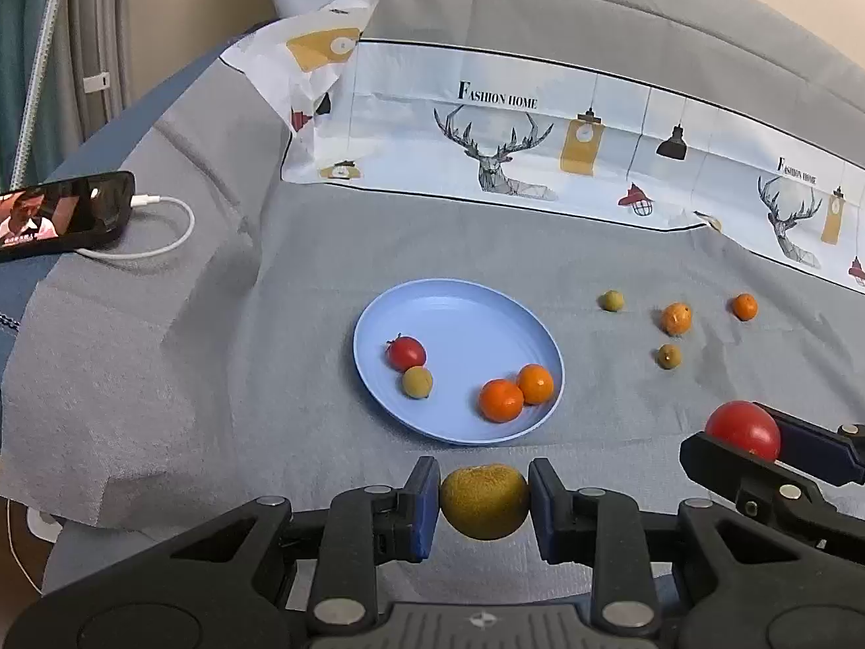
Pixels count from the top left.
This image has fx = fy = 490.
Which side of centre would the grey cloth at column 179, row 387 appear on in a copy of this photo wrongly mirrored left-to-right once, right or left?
right
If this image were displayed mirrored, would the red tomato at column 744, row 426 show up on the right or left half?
left
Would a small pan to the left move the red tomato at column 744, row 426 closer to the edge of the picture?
yes
